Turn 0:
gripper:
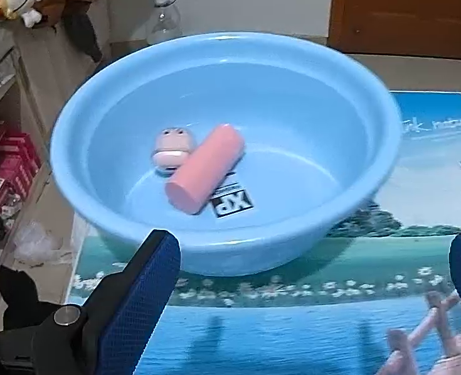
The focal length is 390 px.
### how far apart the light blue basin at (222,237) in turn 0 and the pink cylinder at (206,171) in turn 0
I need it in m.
0.139 metres

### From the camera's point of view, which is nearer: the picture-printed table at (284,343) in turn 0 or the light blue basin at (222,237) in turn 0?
the light blue basin

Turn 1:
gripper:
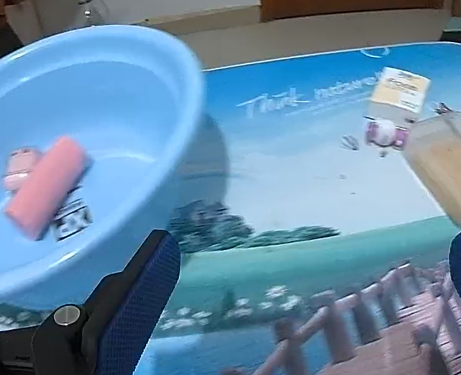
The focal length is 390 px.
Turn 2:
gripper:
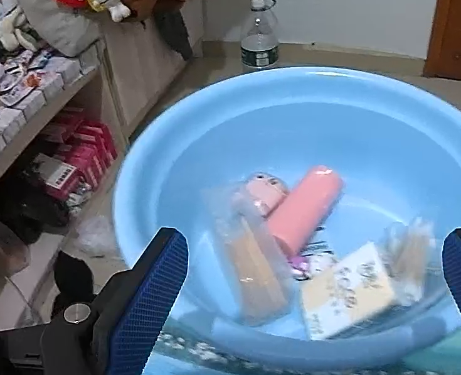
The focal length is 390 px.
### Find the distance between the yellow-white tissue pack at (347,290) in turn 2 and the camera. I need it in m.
0.223 metres

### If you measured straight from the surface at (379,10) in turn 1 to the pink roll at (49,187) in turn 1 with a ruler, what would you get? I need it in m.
1.705 metres

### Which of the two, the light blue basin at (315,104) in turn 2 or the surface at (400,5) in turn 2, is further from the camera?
the surface at (400,5) in turn 2

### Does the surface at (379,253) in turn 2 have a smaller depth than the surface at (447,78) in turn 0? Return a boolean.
true

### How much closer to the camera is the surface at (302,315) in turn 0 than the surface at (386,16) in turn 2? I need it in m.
1.086 metres

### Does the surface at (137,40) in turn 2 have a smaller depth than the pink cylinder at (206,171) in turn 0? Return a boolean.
false

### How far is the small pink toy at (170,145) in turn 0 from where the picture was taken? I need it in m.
0.344 metres

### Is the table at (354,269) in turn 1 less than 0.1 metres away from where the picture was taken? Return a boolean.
false

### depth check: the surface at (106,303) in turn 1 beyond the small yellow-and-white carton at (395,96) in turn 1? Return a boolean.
false

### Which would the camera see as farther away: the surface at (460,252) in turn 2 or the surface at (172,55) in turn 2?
the surface at (172,55) in turn 2

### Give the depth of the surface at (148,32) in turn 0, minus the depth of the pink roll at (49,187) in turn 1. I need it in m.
1.212 metres

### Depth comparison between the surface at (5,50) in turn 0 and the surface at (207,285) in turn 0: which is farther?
the surface at (5,50) in turn 0

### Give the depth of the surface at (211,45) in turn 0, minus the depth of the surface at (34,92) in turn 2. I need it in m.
-0.425 metres

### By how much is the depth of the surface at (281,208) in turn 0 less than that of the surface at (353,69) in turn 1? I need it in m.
0.062 metres

